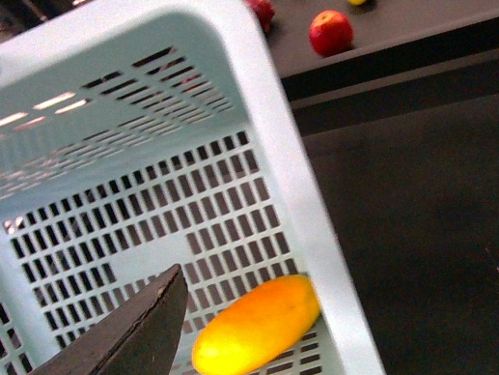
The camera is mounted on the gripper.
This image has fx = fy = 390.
* **the mango at (x=274, y=315) forward distance from tips along the gripper's pointing direction:** 142 millimeters
* **left-right and up-down from the gripper axis to the mango at (x=274, y=315):** left: 31 millimeters, down: 176 millimeters
